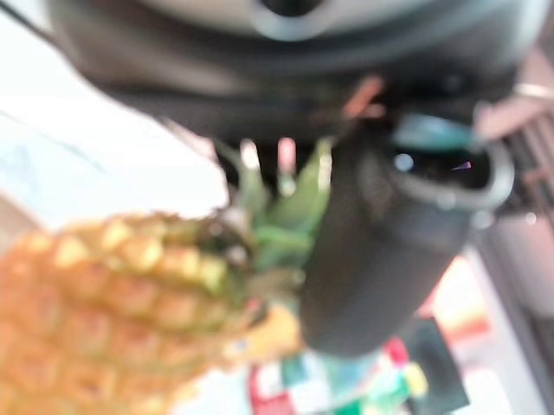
### Which is nearer to us in this shot, pixel (67, 373) or pixel (187, 397)?
(A) pixel (67, 373)
(B) pixel (187, 397)
(A) pixel (67, 373)

### What's the camera's distance to pixel (323, 161)?
(A) 1.9 inches
(B) 3.4 inches
(C) 1.1 inches
(B) 3.4 inches

### What's the range from the camera to pixel (268, 183)?
(A) 4.0 inches
(B) 6.9 inches
(C) 1.4 inches
(D) 2.4 inches
(A) 4.0 inches

### Pixel (320, 188): less than 7 inches from camera?
(A) Yes
(B) No
(A) Yes

